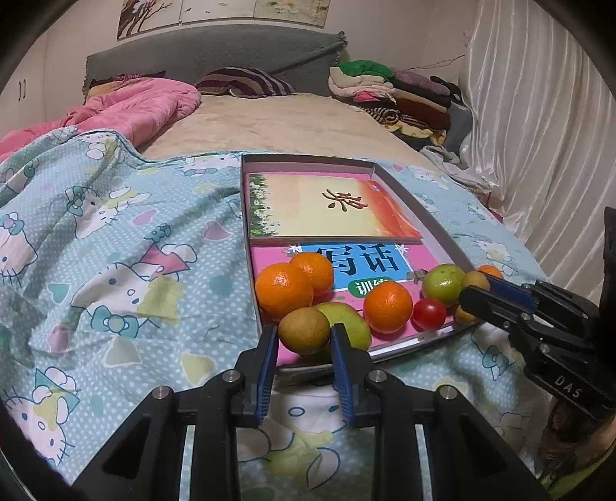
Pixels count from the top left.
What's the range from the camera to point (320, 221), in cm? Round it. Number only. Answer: 25
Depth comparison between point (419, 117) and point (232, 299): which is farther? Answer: point (419, 117)
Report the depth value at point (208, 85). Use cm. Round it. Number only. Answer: 103
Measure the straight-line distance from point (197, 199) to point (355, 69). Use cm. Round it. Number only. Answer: 170
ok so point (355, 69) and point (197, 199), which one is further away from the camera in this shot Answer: point (355, 69)
